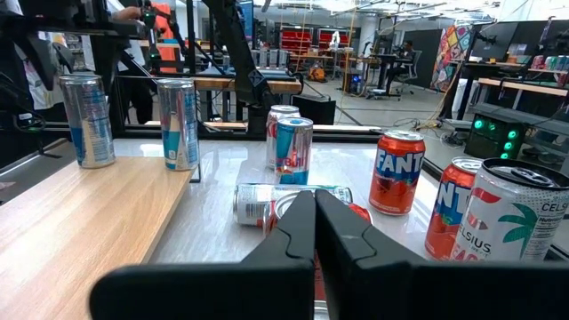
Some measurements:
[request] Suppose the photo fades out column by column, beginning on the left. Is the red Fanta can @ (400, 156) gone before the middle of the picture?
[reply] no
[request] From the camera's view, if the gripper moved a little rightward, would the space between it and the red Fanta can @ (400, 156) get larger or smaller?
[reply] smaller
